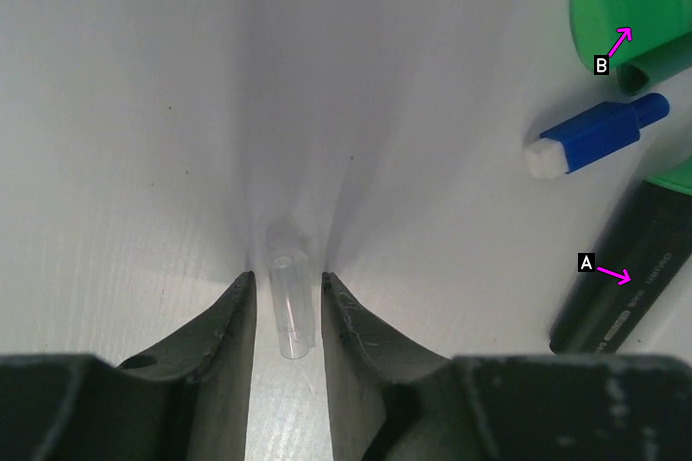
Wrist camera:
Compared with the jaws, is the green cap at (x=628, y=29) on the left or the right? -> right
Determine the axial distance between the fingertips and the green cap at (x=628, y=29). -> approx. 3.4 centimeters
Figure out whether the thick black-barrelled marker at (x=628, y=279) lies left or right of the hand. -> right
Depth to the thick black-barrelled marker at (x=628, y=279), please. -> approx. 14.6 centimeters
